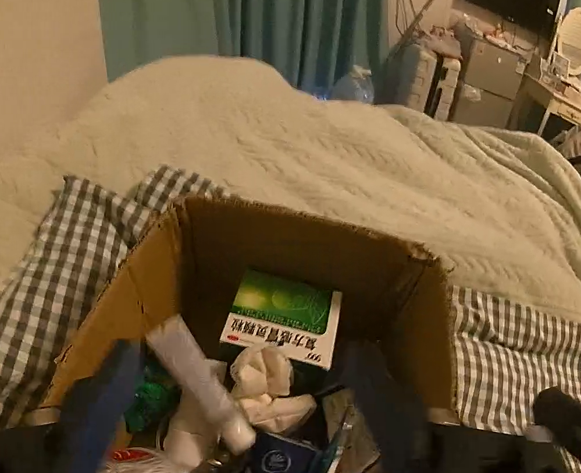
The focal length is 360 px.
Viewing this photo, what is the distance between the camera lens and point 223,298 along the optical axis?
34.7cm

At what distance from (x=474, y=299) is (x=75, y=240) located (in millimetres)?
477

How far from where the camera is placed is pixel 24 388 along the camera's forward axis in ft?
0.68

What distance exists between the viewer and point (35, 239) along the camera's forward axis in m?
0.31

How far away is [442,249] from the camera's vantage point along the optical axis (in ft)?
1.47

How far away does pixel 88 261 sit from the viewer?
0.32 meters

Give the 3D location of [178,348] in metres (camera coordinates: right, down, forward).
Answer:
(-0.082, 0.084, 0.250)

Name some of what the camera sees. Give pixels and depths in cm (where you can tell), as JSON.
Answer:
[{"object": "round white mirror", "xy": [574, 34]}, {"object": "grey-and-white checked cloth", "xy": [540, 366], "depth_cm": 38.0}, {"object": "pale quilted bedspread", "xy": [313, 156], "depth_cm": 57.1}]

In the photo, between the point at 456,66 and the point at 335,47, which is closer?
the point at 456,66

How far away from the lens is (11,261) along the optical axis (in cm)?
28.2

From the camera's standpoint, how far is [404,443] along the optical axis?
0.251 ft

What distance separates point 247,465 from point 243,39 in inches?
94.23

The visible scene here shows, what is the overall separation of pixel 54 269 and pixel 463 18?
8.202ft

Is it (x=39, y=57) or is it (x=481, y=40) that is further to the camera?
(x=481, y=40)

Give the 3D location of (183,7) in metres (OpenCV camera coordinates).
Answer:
(-0.399, -0.937, 1.198)

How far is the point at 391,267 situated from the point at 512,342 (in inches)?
10.30

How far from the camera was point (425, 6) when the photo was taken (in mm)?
1835

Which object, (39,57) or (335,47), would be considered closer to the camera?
(39,57)
